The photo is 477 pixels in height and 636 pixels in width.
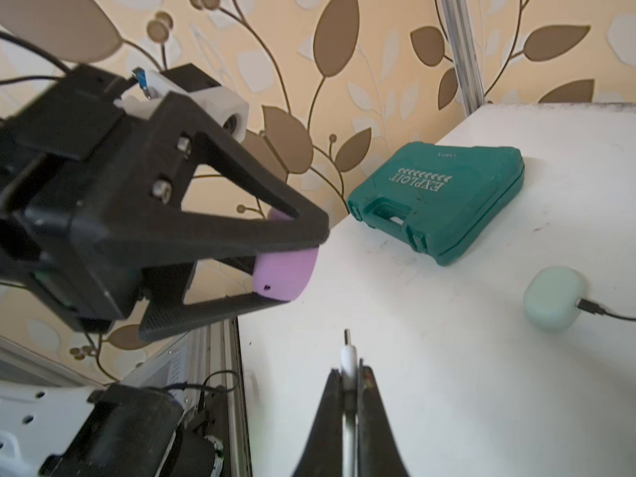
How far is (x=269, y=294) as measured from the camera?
15.2 centimetres

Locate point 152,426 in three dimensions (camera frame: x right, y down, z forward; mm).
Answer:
(-148, 158, 261)

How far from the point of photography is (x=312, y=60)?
501 mm

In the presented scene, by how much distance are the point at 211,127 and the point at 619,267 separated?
1.185 feet

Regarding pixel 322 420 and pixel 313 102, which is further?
pixel 313 102

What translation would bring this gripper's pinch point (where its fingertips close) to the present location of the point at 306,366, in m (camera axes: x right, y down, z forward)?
(-0.024, 0.110, 0.269)

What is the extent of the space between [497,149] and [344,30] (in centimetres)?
35.4

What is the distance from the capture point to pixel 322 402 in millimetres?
80

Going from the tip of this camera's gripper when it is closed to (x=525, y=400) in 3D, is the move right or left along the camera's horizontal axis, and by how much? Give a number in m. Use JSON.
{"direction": "right", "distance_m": 0.164}

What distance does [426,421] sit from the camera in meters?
0.242

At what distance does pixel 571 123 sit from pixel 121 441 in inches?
26.54

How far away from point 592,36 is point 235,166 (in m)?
0.568

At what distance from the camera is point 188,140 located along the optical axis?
0.117 metres

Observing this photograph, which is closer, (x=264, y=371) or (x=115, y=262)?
(x=115, y=262)

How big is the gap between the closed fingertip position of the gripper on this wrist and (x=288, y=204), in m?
0.079

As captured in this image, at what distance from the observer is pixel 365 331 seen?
34.7 cm

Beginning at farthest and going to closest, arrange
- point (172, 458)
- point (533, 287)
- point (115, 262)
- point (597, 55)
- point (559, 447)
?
point (597, 55) > point (172, 458) > point (533, 287) > point (559, 447) > point (115, 262)

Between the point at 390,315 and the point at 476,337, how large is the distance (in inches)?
4.11

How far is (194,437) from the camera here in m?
0.313

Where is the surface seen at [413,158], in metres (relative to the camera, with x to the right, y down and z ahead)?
(0.180, -0.138, 0.478)

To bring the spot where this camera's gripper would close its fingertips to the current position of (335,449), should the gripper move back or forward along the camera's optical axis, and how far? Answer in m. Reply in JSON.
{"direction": "back", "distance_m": 0.030}

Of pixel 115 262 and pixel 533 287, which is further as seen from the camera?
pixel 533 287

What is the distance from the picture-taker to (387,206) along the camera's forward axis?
17.71 inches

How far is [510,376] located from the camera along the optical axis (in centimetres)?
22.6

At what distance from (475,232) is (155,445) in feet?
1.326

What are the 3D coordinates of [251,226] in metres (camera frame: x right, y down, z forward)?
(-0.028, -0.005, 0.117)

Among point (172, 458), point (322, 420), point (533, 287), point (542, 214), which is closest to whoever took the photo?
point (322, 420)
